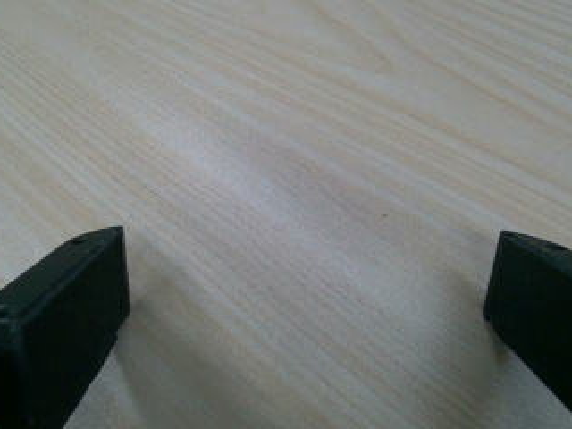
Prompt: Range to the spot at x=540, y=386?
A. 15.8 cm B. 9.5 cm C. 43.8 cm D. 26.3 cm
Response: B

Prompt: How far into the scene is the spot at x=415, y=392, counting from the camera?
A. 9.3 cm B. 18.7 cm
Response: A

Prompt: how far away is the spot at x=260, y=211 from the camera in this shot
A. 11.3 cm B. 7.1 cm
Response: A

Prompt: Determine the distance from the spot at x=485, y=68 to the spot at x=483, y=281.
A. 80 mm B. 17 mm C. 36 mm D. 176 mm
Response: A

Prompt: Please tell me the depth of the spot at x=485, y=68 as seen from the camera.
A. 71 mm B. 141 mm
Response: B

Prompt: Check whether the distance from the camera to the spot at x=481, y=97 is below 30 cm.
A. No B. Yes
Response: B

